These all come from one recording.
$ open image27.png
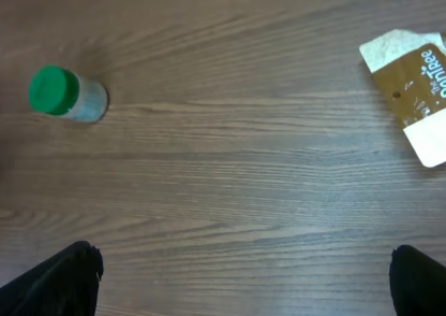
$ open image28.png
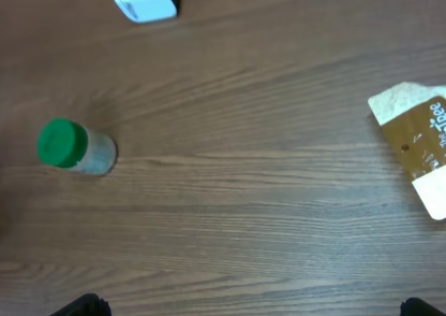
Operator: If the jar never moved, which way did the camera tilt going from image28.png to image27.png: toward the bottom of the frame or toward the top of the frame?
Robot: toward the bottom of the frame
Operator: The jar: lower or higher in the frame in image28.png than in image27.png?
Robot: lower
